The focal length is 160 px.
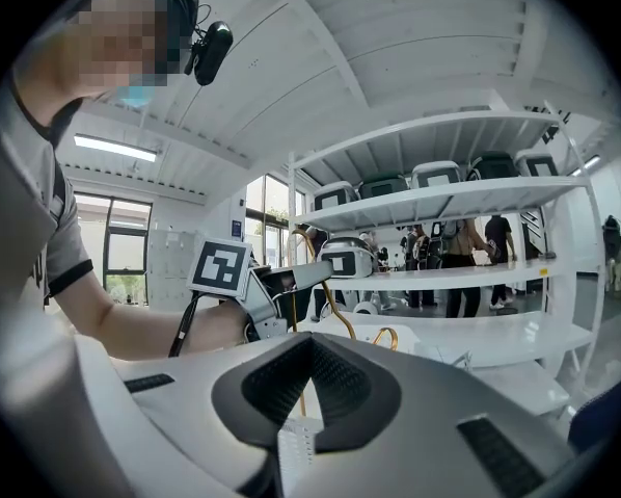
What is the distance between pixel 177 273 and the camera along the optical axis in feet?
7.878

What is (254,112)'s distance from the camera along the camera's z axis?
4.658 ft

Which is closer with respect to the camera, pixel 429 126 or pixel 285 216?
pixel 429 126

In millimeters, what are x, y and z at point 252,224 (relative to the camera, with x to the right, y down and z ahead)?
(-1623, -705, 4239)

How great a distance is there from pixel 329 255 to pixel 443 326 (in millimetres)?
839

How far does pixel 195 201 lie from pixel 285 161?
8.115 ft

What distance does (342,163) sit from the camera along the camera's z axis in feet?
3.488

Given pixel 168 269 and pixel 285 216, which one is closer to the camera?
pixel 168 269

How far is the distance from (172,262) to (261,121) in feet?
9.128

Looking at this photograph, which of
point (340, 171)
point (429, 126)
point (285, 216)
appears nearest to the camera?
point (429, 126)

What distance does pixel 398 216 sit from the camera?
1007mm

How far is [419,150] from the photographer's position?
2.751ft

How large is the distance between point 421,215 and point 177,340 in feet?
4.314

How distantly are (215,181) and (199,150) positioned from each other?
1.216 metres

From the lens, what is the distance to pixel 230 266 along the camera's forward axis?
6.13 inches

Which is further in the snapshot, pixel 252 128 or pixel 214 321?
pixel 252 128

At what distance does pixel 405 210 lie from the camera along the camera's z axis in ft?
2.898

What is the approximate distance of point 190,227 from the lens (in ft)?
9.696

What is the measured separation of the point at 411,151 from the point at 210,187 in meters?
3.608

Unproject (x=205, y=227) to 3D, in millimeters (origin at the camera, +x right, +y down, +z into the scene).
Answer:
(-2445, -514, 3230)

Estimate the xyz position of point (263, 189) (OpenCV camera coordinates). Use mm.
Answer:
(-1443, -1811, 4517)

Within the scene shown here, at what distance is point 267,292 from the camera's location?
169mm

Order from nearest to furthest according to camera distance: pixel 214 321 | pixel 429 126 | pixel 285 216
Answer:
pixel 214 321
pixel 429 126
pixel 285 216
